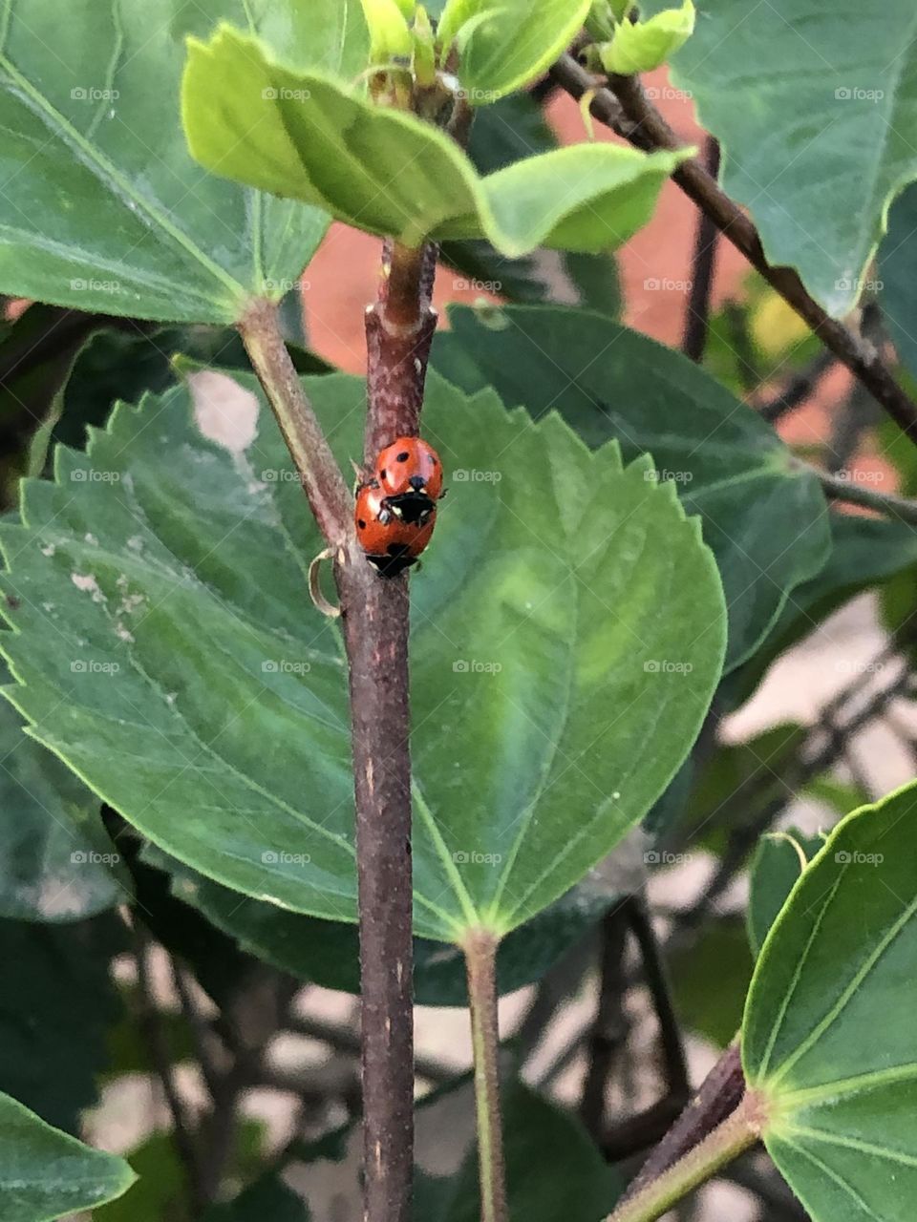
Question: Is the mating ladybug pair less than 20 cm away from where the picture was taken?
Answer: yes

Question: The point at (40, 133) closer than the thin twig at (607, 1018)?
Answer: yes

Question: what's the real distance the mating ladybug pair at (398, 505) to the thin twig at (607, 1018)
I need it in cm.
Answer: 10.3 cm

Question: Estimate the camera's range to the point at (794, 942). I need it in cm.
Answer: 12.7 cm

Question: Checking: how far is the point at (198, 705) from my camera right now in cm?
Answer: 13.8 cm

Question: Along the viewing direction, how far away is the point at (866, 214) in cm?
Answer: 13.7 cm

